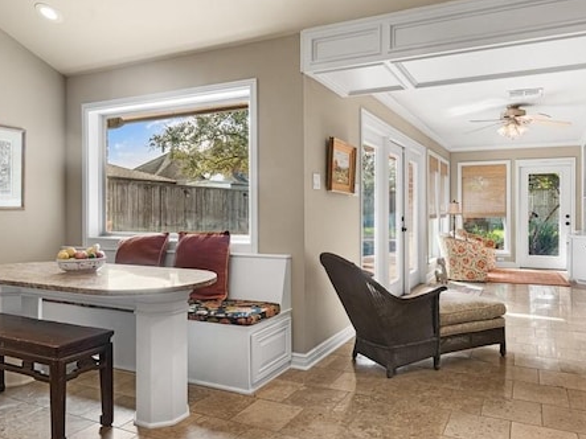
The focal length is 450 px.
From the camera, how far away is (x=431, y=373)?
3213 mm

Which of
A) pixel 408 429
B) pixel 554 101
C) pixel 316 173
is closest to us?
pixel 408 429

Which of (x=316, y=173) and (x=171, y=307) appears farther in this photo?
(x=316, y=173)

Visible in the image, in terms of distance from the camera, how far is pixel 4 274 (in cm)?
284

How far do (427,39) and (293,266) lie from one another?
6.06ft

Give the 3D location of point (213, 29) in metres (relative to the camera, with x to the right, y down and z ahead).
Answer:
(-0.59, -1.42, 3.30)

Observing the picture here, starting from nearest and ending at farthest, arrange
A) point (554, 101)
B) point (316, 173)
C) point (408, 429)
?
point (408, 429), point (316, 173), point (554, 101)

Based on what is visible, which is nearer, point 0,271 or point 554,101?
point 0,271

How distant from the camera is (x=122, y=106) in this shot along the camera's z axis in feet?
13.7

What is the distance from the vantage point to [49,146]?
14.4 ft

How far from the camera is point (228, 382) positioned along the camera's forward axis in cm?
305

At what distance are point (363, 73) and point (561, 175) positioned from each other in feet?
21.8

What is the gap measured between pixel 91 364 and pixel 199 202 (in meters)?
1.79

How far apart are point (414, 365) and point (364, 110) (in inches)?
96.1

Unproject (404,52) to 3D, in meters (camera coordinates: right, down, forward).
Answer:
(0.74, -1.11, 2.86)

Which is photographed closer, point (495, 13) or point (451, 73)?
point (495, 13)

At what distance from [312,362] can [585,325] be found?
289 cm

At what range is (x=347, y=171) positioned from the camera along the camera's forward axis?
12.9 ft

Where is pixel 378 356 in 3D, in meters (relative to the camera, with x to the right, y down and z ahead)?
(0.62, 0.98, 3.23)

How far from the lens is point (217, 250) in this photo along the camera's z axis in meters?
3.49

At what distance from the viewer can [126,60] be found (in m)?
3.96

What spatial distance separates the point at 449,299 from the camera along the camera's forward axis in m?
3.50

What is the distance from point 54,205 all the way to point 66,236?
1.05 ft
